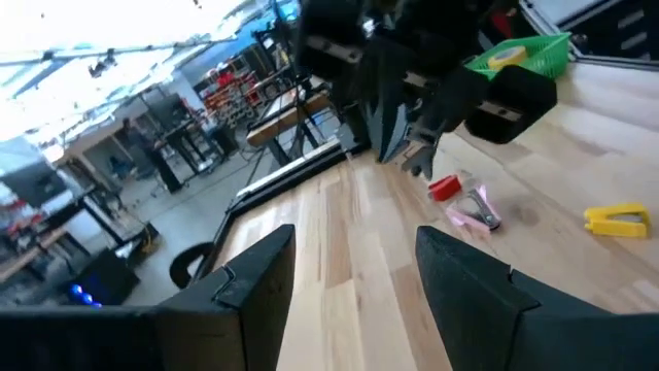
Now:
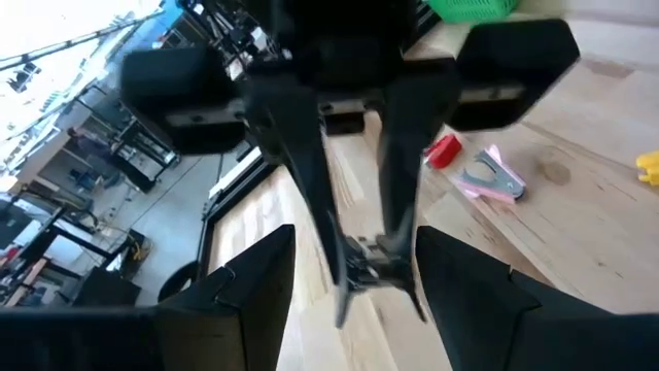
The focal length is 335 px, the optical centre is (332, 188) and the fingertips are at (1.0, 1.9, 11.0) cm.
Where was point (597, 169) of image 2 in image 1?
[560, 219]
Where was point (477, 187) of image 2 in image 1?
[463, 215]
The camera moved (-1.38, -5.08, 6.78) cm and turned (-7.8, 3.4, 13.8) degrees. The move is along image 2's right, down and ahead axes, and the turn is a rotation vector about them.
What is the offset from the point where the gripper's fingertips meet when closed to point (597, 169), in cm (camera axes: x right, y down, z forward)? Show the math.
Same point in image 1: (560, 219)
Lens distortion: small
With the camera's turn undone = (560, 219) rotated by (7.8, -3.4, -13.8) degrees = (529, 122)
Parallax in x = 529 − 597 = -68 px
Pixels from centre = 529 − 332 = 197 px
Depth = (focal length × move right − pixels from centre × move ahead) ÷ parallax = (335 × (-1.38) − 197 × 6.78) ÷ (-68) = (-462.3 − 1335.66) ÷ (-68) = -1797.96 ÷ (-68) = 26.4 cm
Right of the camera ≈ 21.2 cm
Down from the camera ≈ -1.6 cm
Offset = (right, down, depth) − fingertips = (21.2, -1.6, 26.4) − (1.0, 1.9, 11.0) = (20.2, -3.5, 15.4) cm
Between the fingers? no
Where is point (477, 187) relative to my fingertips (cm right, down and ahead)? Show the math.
Same point in image 1: (463, 215)
Lens distortion: small
With the camera's turn undone = (463, 215) rotated by (7.8, -3.4, -13.8) degrees = (438, 141)
Parallax in y = 141 − 187 = -46 px
Pixels from centre = 141 − 188 = -47 px
Depth = (focal length × move down − pixels from centre × move ahead) ÷ parallax = (335 × (-5.08) − (-47) × 6.78) ÷ (-46) = (-1701.8 − (-318.66)) ÷ (-46) = -1383.14 ÷ (-46) = 30.1 cm
Right of the camera ≈ 13.1 cm
Down from the camera ≈ -0.2 cm
Offset = (right, down, depth) − fingertips = (13.1, -0.2, 30.1) − (1.0, 1.9, 11.0) = (12.1, -2.1, 19.1) cm
Between the fingers? no
